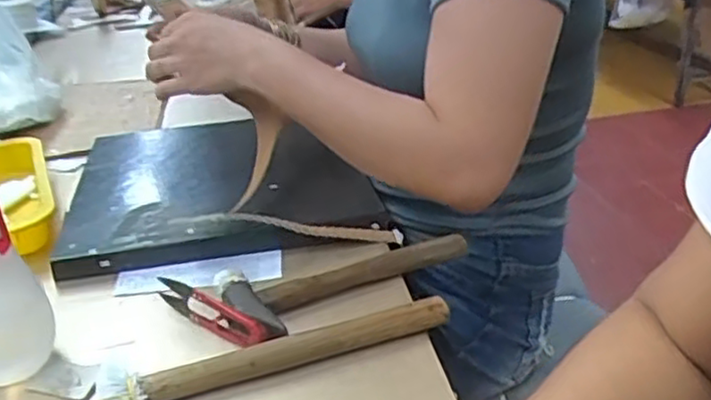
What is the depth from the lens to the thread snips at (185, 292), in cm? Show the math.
Opposite edges: (158, 279), (269, 338)
Actual span parallel to the image plane ≈ 9.8 cm
Apparent span = √((269 − 158)² + (338 − 279)²) = 126 px
Focal length ≈ 700 px
Depth = focal length × actual span ÷ apparent span = 700 × 9.8 ÷ 126 = 54.4 cm
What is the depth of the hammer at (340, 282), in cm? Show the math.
Opposite edges: (224, 302), (466, 247)
Actual span parallel to the image plane ≈ 21.1 cm
Apparent span = √((466 − 224)² + (302 − 247)²) = 248 px
Depth = focal length × actual span ÷ apparent span = 700 × 21.1 ÷ 248 = 59.6 cm
